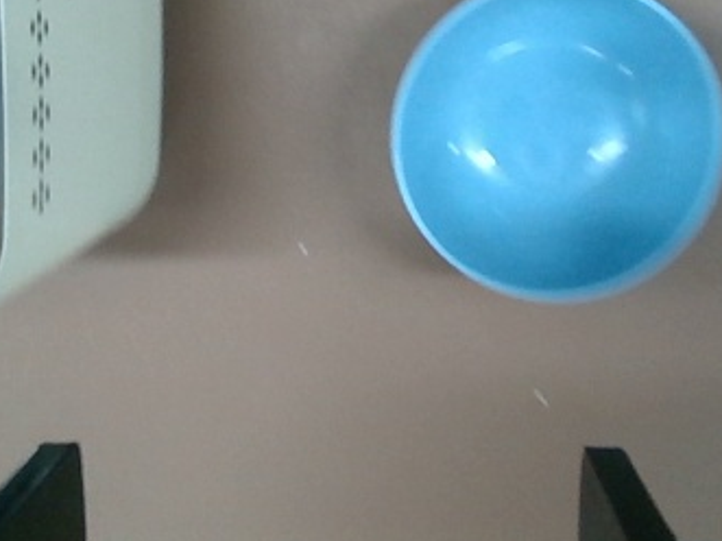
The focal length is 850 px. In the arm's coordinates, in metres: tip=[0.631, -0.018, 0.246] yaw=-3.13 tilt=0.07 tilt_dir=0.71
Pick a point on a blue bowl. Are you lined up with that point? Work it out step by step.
Blue bowl: at (559, 136)
Where the gripper would land: (391, 236)
Offset right in the picture ≈ 0.079 m
Offset up in the picture ≈ 0.049 m
Picture right, in the arm's axes = (cos(yaw), sin(yaw)) = (cos(-3.13), sin(-3.13)) = (-1.000, -0.012)
Picture up, in the arm's axes = (-sin(yaw), cos(yaw)) = (0.012, -1.000)
Move = offset right × picture right + offset up × picture up = 0.079 × (-1.000, -0.012) + 0.049 × (0.012, -1.000) = (-0.078, -0.050) m
Target = tip + move = (0.631, -0.018) + (-0.078, -0.050) = (0.553, -0.068) m
Length of the move = √((-0.078)² + (-0.050)²) = 0.093 m
Lined up (within 0.02 m)? 0.093 ≥ 0.02, so no
